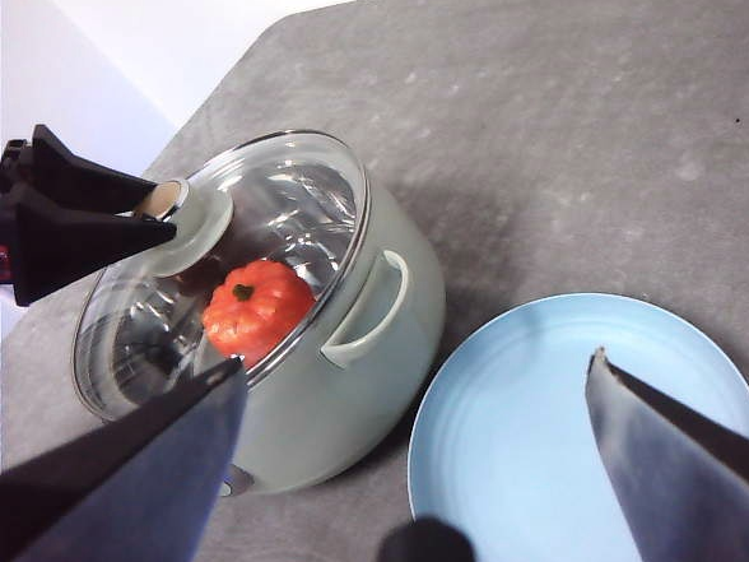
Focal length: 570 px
(1) If a scanner read this picture from top to bottom, which of the lid or the pumpkin would get scanned last?
Solution: the pumpkin
(2) One statement says the plate at 561,426 is right of the image centre; another says it is left. Which should be accepted, the first or the second?
Solution: the first
